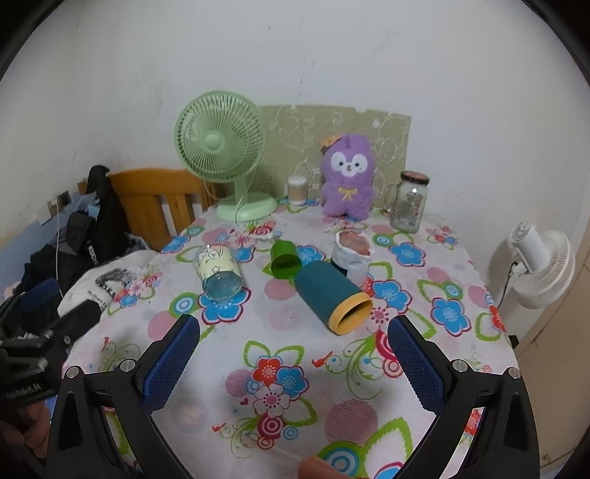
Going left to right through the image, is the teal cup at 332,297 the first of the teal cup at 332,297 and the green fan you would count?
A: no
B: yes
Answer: A: no
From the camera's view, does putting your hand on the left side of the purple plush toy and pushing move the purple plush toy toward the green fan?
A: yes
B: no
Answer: B: no
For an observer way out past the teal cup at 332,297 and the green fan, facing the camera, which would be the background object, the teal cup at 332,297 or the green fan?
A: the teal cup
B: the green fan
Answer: A: the teal cup
